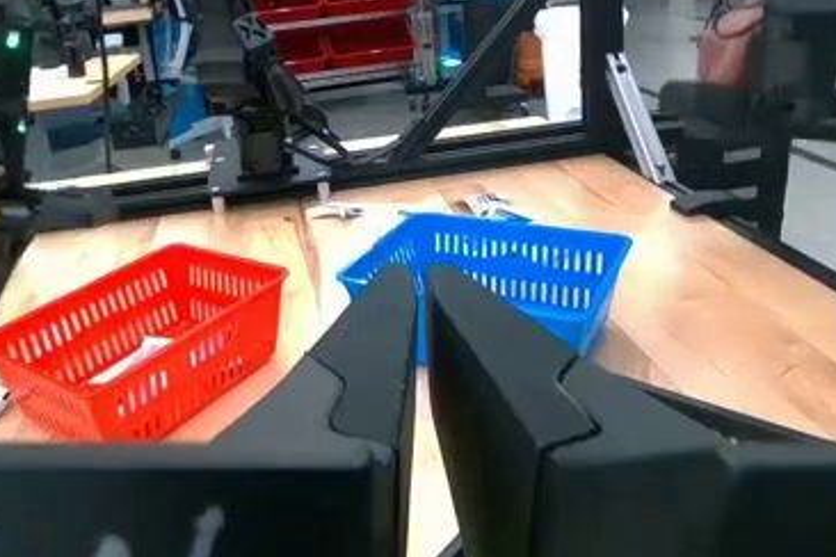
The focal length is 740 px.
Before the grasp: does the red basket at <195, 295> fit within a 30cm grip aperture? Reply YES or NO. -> YES
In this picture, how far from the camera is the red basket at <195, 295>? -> 50.9cm
